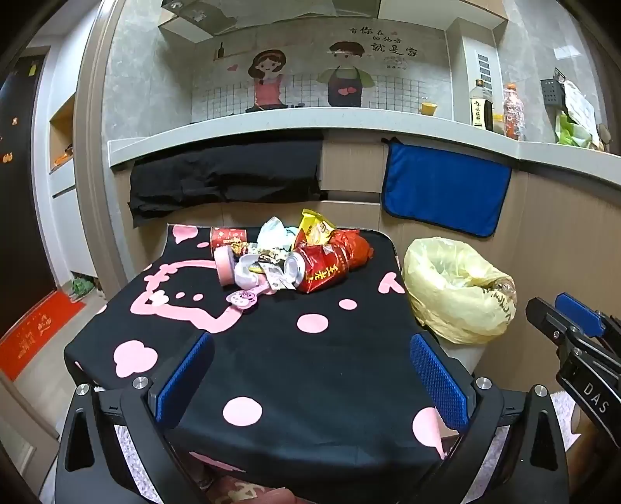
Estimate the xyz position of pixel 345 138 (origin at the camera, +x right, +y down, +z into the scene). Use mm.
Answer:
(83, -302, 527)

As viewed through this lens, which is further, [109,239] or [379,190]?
[109,239]

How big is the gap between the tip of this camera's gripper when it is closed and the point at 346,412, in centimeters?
15.4

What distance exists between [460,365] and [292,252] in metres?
0.360

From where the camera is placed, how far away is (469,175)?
19.59 inches

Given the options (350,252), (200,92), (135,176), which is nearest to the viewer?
(350,252)

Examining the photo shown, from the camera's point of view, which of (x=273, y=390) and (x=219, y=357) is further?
(x=219, y=357)

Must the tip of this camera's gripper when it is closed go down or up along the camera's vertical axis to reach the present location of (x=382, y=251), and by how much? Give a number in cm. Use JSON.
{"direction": "up", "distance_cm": 5.8}

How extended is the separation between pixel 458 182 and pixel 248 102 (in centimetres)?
105.0

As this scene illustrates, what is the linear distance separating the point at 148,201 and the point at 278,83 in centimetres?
83.2

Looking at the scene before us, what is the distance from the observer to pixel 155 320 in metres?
0.337

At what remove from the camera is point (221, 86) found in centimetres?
95.8

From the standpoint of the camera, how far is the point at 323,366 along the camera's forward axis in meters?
0.272

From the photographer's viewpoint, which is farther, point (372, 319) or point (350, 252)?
point (350, 252)

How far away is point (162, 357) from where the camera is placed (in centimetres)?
27.0

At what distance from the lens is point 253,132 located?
0.535 metres

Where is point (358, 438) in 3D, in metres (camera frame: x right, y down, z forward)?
(0.046, 0.175, 0.185)

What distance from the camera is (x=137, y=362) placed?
25.4 centimetres

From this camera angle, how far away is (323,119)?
1.610 feet

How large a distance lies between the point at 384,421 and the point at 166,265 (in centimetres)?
55.2

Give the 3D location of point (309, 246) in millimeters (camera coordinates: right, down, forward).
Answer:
(-3, -28, 434)

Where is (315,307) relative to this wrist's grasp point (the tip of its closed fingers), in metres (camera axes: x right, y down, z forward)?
(0.007, 0.038, 0.242)

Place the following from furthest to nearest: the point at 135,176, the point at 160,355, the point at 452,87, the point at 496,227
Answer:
1. the point at 452,87
2. the point at 135,176
3. the point at 496,227
4. the point at 160,355

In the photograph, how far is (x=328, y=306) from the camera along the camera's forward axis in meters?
0.374

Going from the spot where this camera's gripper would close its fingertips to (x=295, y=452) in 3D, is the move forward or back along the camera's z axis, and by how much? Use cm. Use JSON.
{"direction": "forward", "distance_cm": 4.4}

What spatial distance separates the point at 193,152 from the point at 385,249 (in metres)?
0.592

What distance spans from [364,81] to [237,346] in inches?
46.44
